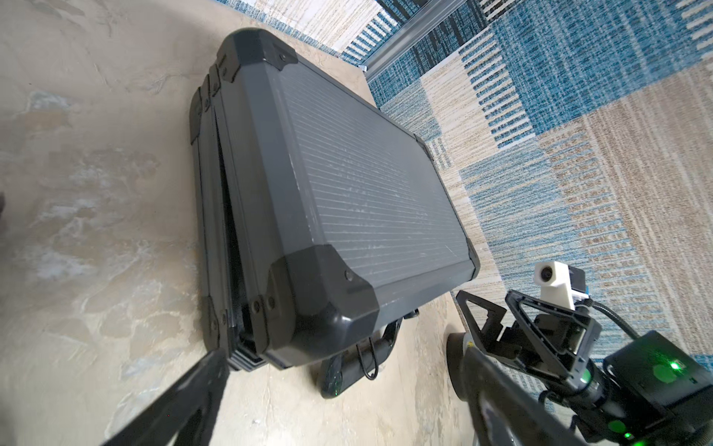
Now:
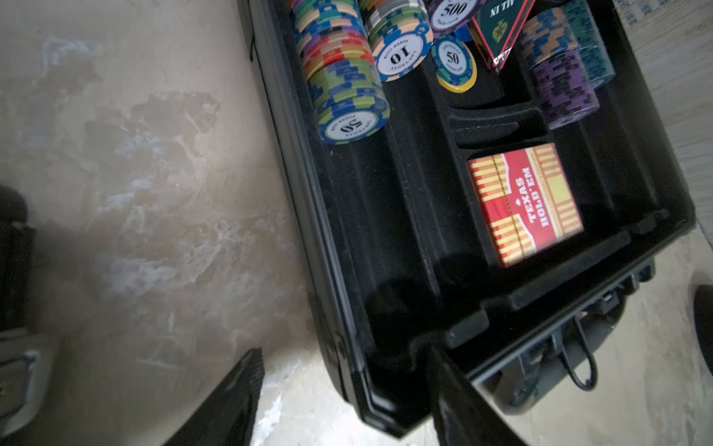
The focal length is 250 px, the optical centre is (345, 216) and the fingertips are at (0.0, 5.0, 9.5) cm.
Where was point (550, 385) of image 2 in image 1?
[351, 379]
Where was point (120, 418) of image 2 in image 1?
[17, 378]
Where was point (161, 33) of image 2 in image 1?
[127, 110]
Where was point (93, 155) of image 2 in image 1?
[50, 175]
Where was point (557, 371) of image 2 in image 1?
[356, 368]
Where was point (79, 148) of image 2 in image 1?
[39, 168]
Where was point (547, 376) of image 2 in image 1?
[349, 370]
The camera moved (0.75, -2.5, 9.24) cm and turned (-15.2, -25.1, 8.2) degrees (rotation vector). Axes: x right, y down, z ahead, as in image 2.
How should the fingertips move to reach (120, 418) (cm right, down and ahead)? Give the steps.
In image 1: (17, 378)
Lens distortion: small
Corrected for the turn = (17, 378) rotated by (15.2, 25.1, -8.2) degrees = (242, 285)
Shift in y = 285 − 418 = -133 px
Pixels from centre = 285 − 216 = 69 px
Depth = (focal length × move down − pixels from centre × move ahead) / shift = (250 × (-2.5) − 69 × 9.24) / (-133) = (-625 − 637.56) / (-133) = -1262.56 / (-133) = 9.5 cm
Right of the camera ≈ -8.5 cm
Down from the camera ≈ 7.2 cm
From the fingertips = (right, down, depth) − fingertips = (-8.5, 7.2, 9.5) − (0.0, 5.0, 9.5) = (-8.5, 2.2, 0.0) cm
Between the fingers? no
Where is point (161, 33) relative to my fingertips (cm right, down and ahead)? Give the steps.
In image 1: (127, 110)
Lens distortion: small
Corrected for the turn = (127, 110) rotated by (15.2, 25.1, -8.2) degrees = (245, 82)
Shift in x = 245 − 161 = 84 px
Pixels from centre = 245 − 345 = -100 px
Depth = (focal length × move right − pixels from centre × move ahead) / shift = (250 × 0.75 − (-100) × 9.24) / 84 = (187.5 − (-924)) / 84 = 1111.5 / 84 = 13.2 cm
Right of the camera ≈ -9.7 cm
Down from the camera ≈ -9.1 cm
From the fingertips = (right, down, depth) − fingertips = (-9.7, -9.1, 13.2) − (0.0, 5.0, 9.5) = (-9.7, -14.1, 3.7) cm
Between the fingers? no
